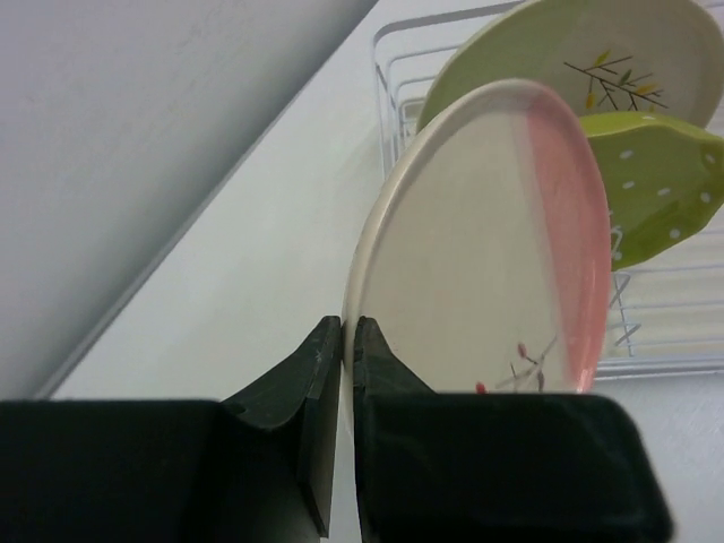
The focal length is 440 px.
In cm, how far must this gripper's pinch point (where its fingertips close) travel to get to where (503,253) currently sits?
8.6

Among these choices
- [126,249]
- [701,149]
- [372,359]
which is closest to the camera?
[372,359]

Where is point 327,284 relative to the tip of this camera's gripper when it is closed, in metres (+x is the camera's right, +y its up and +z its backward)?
(-0.035, -0.007, -0.332)

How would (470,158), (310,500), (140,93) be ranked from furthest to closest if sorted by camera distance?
(140,93)
(470,158)
(310,500)

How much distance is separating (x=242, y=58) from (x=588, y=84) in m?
0.361

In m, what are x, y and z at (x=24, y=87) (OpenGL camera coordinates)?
(-0.269, 0.136, -0.346)

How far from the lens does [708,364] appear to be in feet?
1.263

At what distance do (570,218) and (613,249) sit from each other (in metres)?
0.162

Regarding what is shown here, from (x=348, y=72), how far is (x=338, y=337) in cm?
50.1

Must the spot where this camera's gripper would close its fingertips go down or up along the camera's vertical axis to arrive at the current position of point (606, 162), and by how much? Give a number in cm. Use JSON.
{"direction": "up", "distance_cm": 7.7}

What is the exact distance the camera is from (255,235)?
51.5 cm

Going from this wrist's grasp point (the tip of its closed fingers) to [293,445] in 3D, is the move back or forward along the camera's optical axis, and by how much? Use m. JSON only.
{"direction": "back", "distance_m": 0.088}

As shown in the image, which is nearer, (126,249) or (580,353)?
(580,353)

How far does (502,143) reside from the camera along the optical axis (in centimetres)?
19.1

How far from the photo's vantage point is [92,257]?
18.96 inches

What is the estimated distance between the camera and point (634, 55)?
28.2cm

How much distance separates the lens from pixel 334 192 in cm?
51.4

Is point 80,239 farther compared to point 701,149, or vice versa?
point 80,239

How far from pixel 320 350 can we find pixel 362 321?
0.029m

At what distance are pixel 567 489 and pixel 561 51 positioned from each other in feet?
1.028

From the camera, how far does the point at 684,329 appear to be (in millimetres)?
381

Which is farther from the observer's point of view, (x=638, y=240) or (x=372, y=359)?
(x=638, y=240)

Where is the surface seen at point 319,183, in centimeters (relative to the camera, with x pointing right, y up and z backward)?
(-5.4, 9.3, -52.1)

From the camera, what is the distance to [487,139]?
18.5 centimetres

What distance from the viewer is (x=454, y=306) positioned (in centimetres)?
18.0

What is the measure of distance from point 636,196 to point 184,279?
45.6cm

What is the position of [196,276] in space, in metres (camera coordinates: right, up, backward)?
(-0.197, -0.017, -0.513)
